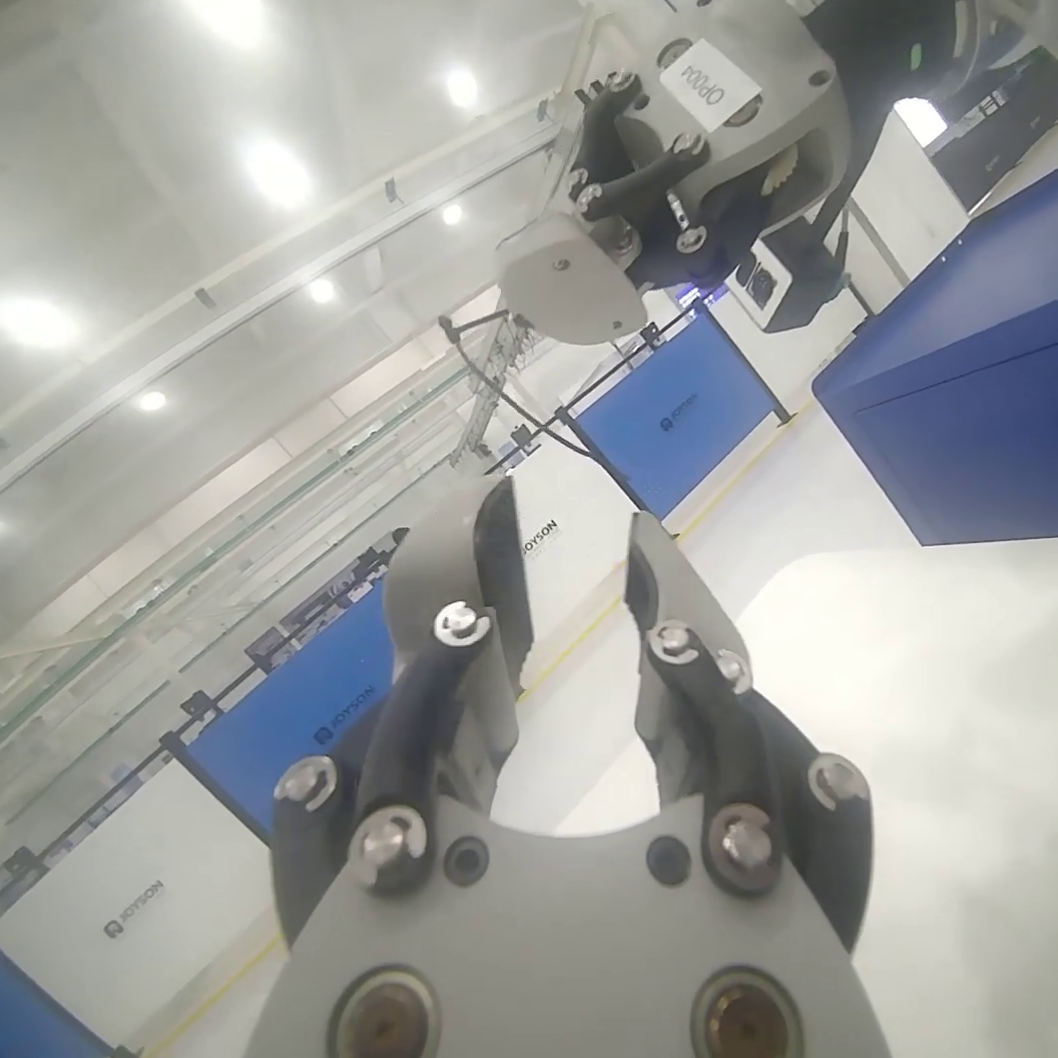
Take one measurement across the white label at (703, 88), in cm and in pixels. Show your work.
Physical size ≈ 1.9 cm
Endpoints: (684, 107), (732, 62)
Size in pixels = √((732 - 684)² + (107 - 62)²) = 66 px
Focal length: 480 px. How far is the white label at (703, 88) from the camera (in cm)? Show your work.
Distance from the camera = focal length · physical size / size in pixels = 480 · 1.9 / 66 = 13.8 cm
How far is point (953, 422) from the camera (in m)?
0.415
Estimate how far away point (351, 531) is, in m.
5.228
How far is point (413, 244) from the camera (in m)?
4.732
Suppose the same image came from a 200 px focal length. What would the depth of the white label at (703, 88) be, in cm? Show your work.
Distance from the camera = focal length · physical size / size in pixels = 200 · 1.9 / 66 = 5.8 cm
